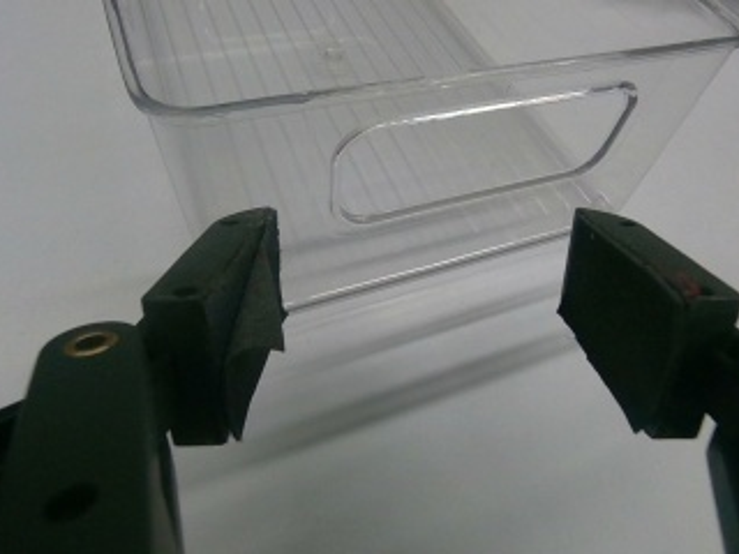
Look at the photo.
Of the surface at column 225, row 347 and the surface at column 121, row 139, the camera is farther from the surface at column 121, row 139.
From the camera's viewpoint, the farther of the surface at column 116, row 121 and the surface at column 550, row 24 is the surface at column 550, row 24.
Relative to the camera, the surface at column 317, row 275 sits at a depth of 0.170m.
